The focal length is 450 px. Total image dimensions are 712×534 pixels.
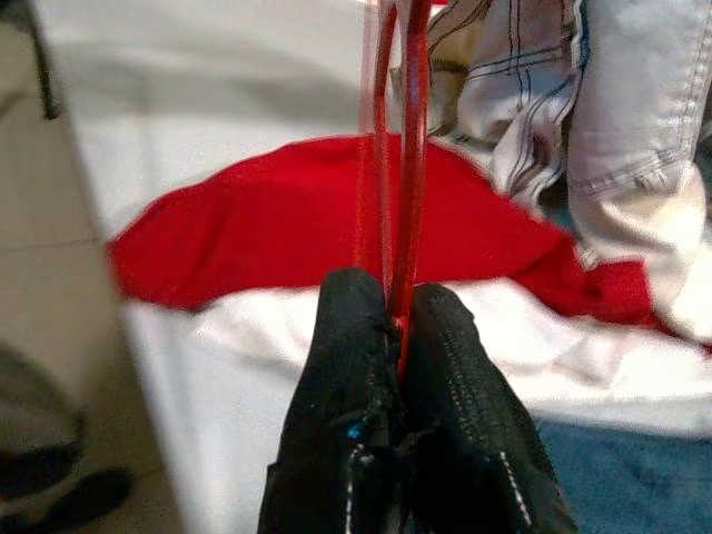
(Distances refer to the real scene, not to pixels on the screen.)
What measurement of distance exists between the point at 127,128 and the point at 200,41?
165 mm

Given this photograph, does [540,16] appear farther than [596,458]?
Yes

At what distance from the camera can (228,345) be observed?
0.709 ft

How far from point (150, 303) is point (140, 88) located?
0.689 feet

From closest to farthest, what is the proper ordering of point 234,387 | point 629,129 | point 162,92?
point 234,387 → point 629,129 → point 162,92

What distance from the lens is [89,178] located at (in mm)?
264

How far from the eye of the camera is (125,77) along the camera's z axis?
1.128ft

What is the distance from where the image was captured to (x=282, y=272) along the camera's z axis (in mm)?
223

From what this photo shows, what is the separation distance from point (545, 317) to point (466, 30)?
0.874ft

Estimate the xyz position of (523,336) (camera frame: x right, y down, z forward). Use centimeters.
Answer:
(9.6, 4.0, 24.7)

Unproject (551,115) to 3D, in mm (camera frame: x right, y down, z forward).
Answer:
(144, -107, 318)

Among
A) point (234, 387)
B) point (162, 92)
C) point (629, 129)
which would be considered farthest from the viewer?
point (162, 92)

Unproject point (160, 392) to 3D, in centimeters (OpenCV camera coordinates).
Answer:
(-8.3, 5.6, 19.7)

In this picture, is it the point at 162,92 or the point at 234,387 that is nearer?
the point at 234,387

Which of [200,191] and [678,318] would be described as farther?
[678,318]

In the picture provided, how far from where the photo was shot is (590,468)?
0.220 metres

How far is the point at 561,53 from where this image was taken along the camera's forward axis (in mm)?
307

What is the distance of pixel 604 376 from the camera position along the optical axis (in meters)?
0.271

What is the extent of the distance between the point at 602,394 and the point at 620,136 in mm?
162

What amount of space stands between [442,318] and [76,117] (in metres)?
0.313

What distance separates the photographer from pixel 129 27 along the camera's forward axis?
1.294 ft

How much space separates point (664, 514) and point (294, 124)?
1.158 feet

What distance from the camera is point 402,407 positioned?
6.3 cm
